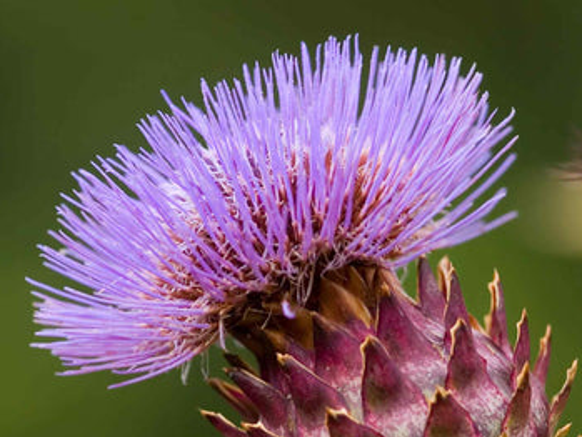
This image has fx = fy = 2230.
**depth of the thistle flower at (322, 301)
a) 0.147 meters b) 0.309 meters c) 0.213 meters d) 0.102 meters**
b

**How far away does the spiky purple bloom at (265, 202) sit from the point where this was shot?
a) 0.030 meters b) 0.065 meters c) 0.140 meters d) 0.303 meters**
d

**what's the real distance the spiky purple bloom at (265, 202) to the thistle flower at (322, 301)
a) 0.034 meters b) 0.016 meters**
b

**I'd like to know the distance between the spot at (287, 389) and the spot at (287, 254). (Unit: m)**
0.019 meters

**What is the distance between the camera and the spot at (287, 254)?
a) 0.477 meters b) 0.196 meters c) 0.306 meters d) 0.126 meters**
c

**Camera distance of the spot at (287, 389)?
a) 0.305 meters b) 0.097 meters c) 0.172 meters d) 0.542 meters**
a

**How far into the scene is the spot at (309, 356), counting from the camera?
a) 0.588 meters b) 0.307 meters c) 1.126 meters**
b

